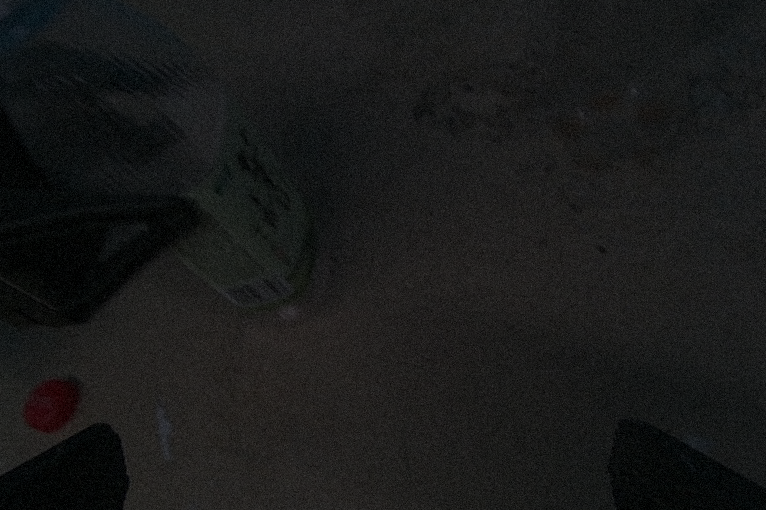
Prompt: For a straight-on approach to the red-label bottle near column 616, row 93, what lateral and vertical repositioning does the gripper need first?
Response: 13.1 centimetres right, then 3.2 centimetres up

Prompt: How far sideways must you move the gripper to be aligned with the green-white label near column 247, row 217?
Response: 4.6 centimetres left

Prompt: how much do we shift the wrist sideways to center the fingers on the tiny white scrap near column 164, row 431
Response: 10.6 centimetres left

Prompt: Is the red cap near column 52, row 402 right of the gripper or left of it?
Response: left

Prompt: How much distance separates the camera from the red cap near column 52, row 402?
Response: 29.0 centimetres

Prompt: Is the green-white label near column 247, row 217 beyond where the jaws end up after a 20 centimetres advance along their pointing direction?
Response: nope

